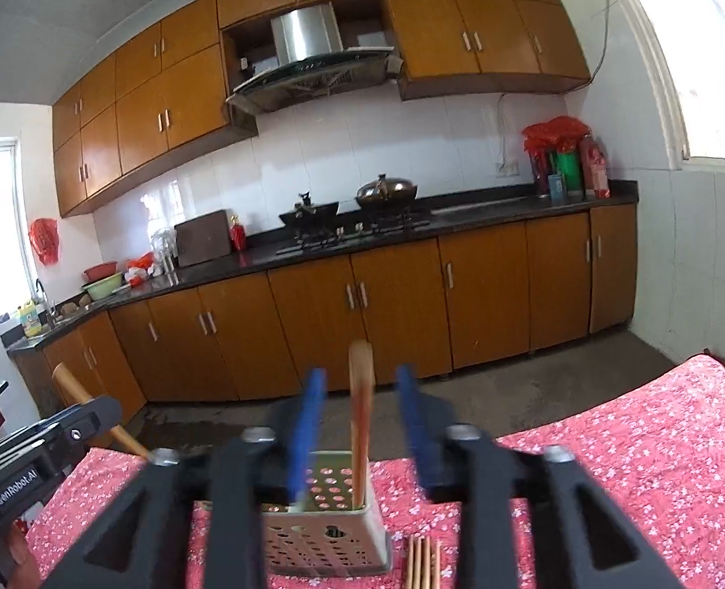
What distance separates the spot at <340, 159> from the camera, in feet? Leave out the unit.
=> 5.7
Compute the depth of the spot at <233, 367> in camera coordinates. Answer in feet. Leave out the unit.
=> 5.0
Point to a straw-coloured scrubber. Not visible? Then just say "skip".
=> skip
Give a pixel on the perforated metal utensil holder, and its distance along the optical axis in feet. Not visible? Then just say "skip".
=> <330, 531>, 0.6 ft
